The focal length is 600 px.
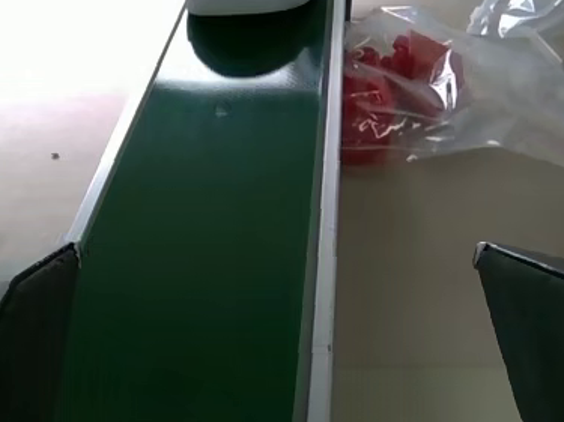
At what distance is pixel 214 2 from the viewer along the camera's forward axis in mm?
245

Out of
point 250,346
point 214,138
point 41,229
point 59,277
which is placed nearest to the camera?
point 59,277

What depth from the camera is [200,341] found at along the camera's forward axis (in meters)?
0.141

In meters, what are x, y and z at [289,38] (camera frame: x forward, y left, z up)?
(0.244, -0.003, 0.070)

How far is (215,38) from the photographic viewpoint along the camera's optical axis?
0.245 meters

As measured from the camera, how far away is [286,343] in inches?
5.59

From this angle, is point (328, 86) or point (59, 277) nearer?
point (59, 277)

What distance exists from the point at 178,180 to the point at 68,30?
29.3 cm

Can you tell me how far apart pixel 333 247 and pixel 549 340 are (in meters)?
0.087

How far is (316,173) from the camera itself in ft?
0.627

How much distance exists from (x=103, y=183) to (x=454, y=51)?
23.5cm

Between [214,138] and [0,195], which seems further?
[0,195]

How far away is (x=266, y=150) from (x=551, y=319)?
0.126 metres

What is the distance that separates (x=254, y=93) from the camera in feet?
0.716

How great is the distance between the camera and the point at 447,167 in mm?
319

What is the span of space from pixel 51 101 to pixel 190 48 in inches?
6.20

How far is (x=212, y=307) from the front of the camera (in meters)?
0.150

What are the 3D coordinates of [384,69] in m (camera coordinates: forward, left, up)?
(0.319, -0.053, 0.074)

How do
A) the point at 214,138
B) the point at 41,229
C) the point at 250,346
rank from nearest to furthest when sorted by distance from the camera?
the point at 250,346 < the point at 214,138 < the point at 41,229

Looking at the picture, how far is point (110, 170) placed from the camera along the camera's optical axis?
186 mm

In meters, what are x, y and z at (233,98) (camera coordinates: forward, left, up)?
(0.216, 0.018, 0.041)

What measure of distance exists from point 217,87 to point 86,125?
15.1 centimetres
